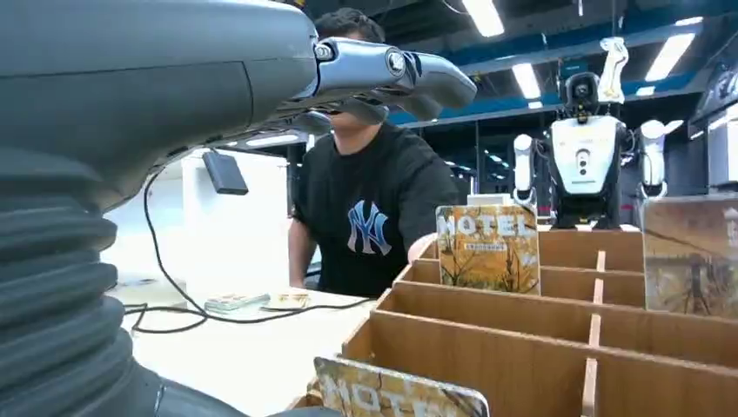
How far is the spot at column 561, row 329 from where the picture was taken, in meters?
0.120

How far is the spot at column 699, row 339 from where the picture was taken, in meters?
0.105

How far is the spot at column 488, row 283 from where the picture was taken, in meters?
0.146

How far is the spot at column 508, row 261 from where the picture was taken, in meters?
0.143

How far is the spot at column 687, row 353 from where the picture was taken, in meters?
0.106

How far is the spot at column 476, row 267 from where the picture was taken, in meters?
0.148

